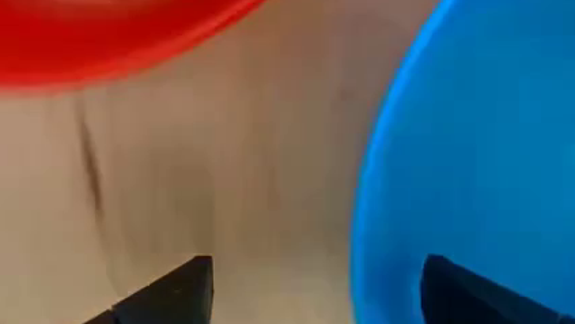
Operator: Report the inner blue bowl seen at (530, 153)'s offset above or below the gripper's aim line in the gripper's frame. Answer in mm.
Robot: Up by 26 mm
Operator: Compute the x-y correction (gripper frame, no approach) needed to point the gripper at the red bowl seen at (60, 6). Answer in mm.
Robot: Left by 58 mm; up by 63 mm
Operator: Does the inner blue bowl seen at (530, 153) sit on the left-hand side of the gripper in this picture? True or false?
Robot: False
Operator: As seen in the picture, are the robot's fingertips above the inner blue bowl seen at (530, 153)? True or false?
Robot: False
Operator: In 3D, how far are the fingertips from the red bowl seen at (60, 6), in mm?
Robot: 87 mm
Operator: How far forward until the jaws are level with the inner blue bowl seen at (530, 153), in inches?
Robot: 0.8 in
